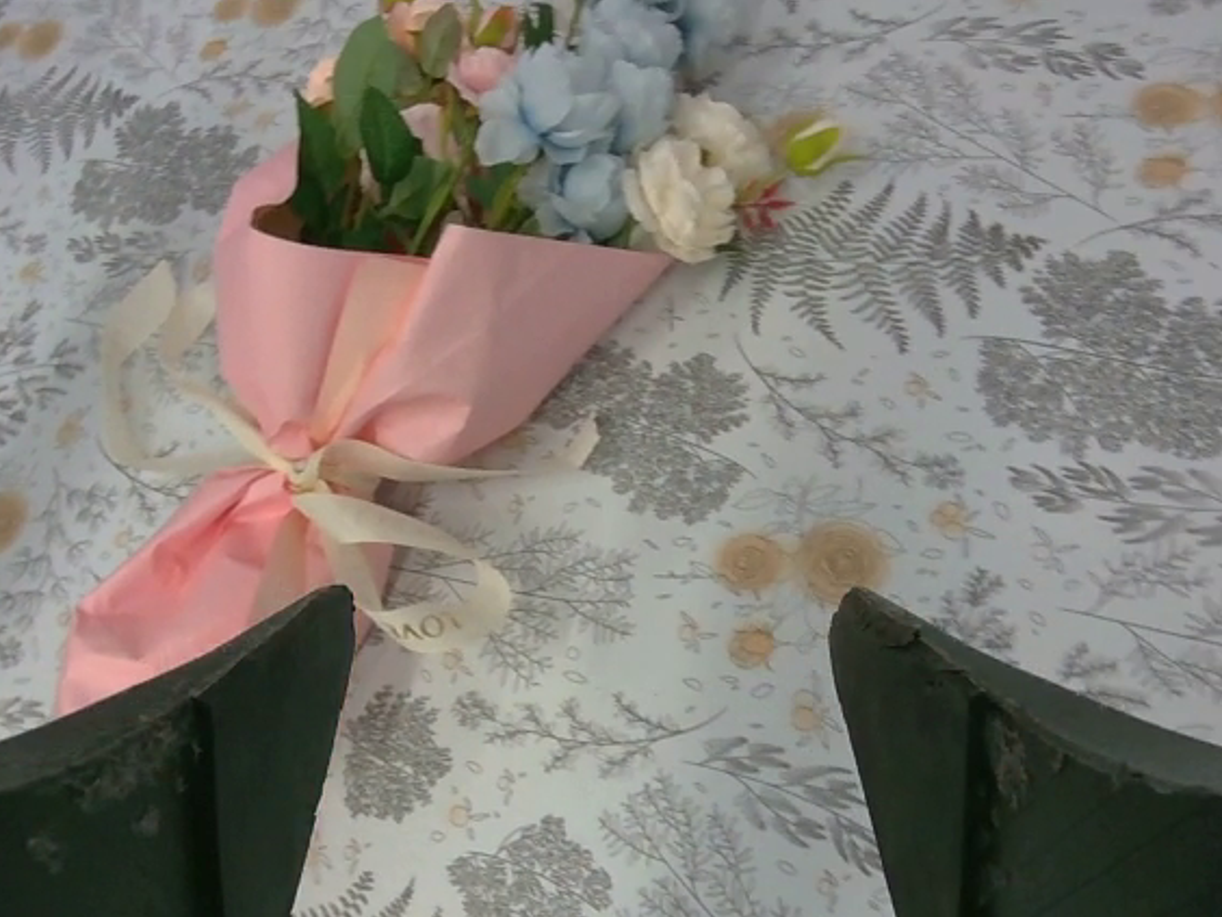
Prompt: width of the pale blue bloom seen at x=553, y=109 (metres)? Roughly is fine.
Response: 0.06 metres

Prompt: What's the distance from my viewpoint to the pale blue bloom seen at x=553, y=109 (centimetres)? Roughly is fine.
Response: 37 centimetres

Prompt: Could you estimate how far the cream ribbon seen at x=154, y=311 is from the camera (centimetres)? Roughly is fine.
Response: 54 centimetres

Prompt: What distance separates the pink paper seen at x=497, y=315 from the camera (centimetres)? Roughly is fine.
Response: 37 centimetres

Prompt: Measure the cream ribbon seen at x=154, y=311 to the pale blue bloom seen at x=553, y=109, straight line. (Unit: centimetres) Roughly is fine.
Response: 32 centimetres

